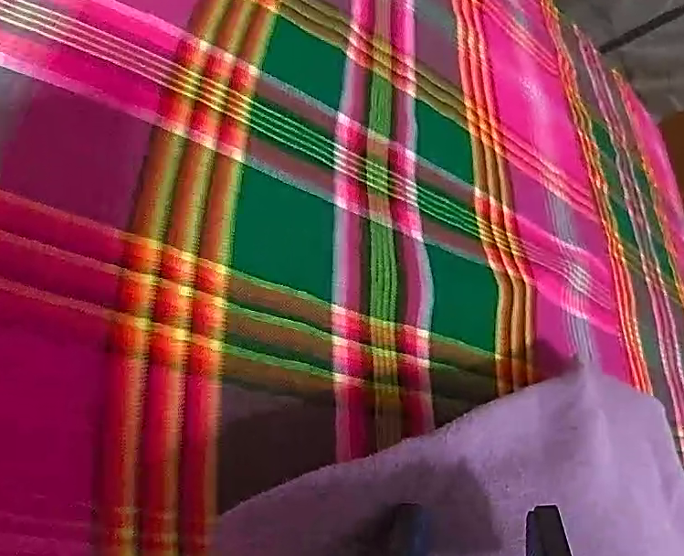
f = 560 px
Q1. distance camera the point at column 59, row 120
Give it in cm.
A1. 13.0 centimetres

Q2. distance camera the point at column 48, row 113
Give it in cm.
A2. 12.8 centimetres

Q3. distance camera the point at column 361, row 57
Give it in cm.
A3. 22.3 centimetres

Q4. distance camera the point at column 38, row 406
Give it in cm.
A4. 10.4 centimetres

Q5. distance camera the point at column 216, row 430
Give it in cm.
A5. 12.7 centimetres

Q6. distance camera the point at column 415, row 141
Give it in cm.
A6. 22.4 centimetres

